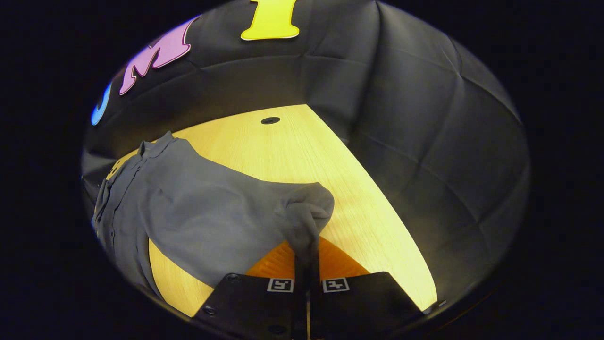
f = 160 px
### What is the distance between the camera and the point at (359, 223)? Measure in cm.
15.1 centimetres

### how much deeper in the frame is the point at (231, 170) than the point at (246, 238)
Measure in cm.
7.6 centimetres

### How far is the desk at (302, 151) away from the point at (300, 102)? Measure in cm.
33.3 centimetres

### Estimate, in the real 3D scene, the distance from the point at (347, 259) to the point at (246, 238). Measure in cm.
10.3 centimetres

### what depth is the desk at (302, 151) at
Measure in cm.
25.3 centimetres

